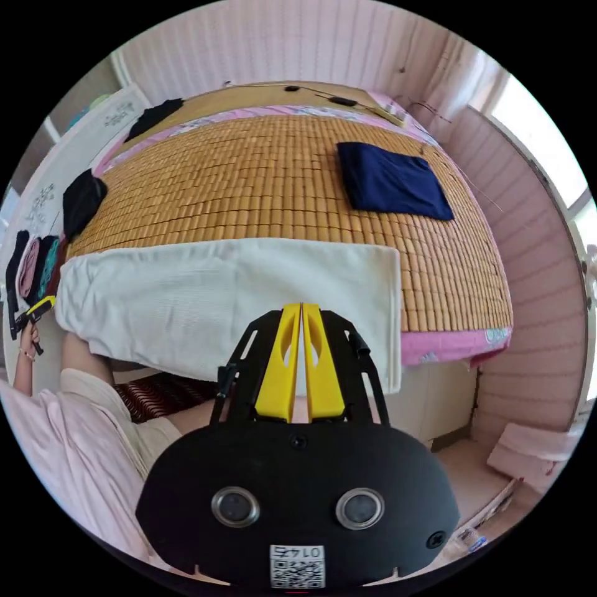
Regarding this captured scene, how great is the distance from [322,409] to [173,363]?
0.292 metres

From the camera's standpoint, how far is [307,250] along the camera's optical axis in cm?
28.2

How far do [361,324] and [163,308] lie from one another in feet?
1.141

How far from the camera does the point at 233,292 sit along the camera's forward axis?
0.886ft

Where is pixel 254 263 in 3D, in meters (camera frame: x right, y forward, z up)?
(-0.070, 0.273, 0.067)

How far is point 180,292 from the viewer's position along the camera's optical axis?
26.5 cm

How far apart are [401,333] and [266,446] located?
32.6 cm

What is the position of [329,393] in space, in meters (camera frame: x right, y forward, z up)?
(0.013, 0.064, -0.036)

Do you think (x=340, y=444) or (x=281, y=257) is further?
(x=281, y=257)

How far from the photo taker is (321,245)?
0.285m

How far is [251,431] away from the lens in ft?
0.151

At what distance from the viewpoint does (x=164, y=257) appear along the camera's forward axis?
27.1cm

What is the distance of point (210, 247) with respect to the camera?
27.7 centimetres

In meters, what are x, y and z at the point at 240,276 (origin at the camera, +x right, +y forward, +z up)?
(-0.092, 0.272, 0.046)

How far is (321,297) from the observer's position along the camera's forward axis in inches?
10.70

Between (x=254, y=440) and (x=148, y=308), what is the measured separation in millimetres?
341

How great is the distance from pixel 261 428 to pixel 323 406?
25mm

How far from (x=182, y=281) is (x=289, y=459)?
1.040ft

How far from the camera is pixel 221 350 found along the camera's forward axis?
0.251 meters
